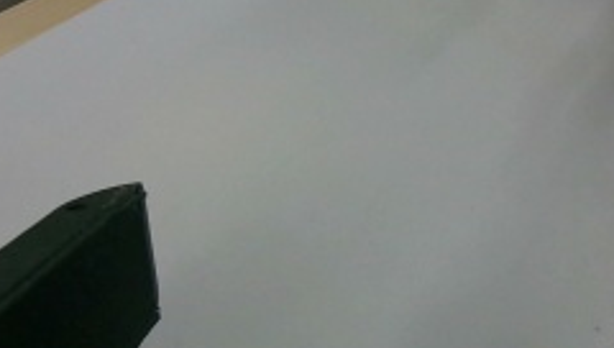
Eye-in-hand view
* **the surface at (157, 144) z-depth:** 11 in.
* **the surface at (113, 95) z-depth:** 12 in.
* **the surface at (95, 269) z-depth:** 3 in.
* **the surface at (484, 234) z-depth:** 9 in.
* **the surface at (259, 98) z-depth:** 12 in.
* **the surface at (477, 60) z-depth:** 12 in.
